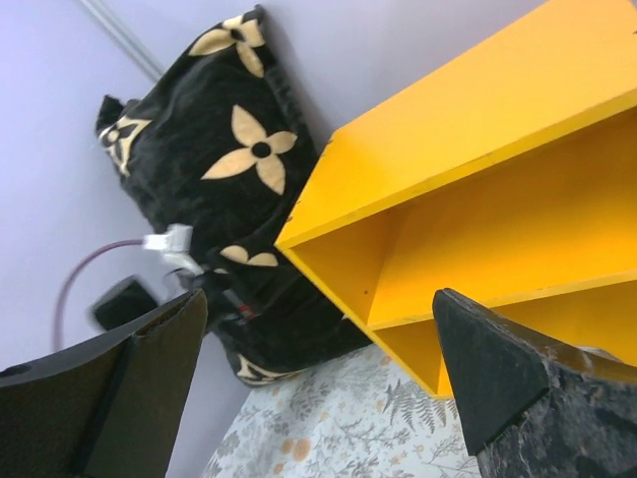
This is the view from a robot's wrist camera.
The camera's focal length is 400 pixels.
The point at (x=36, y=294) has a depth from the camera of seventy centimetres.
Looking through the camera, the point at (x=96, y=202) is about seventy-eight centimetres away.
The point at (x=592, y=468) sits six centimetres from the camera.
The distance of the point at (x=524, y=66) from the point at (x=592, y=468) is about thirty-six centimetres.
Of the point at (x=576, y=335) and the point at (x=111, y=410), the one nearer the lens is the point at (x=111, y=410).
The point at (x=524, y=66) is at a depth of thirty-four centimetres.
